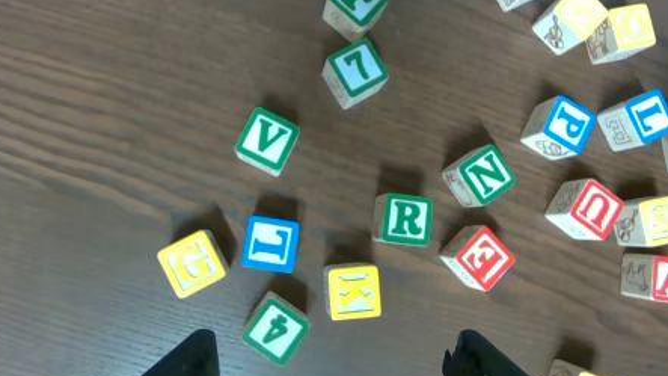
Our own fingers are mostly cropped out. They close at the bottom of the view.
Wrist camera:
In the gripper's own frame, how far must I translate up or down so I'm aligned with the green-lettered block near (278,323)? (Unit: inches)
4.9 in down

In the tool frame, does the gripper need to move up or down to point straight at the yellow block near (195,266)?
down

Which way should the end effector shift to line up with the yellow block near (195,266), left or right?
left

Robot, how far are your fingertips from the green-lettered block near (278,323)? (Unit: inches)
7.7 in

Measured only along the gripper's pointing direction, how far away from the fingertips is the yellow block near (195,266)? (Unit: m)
0.161 m

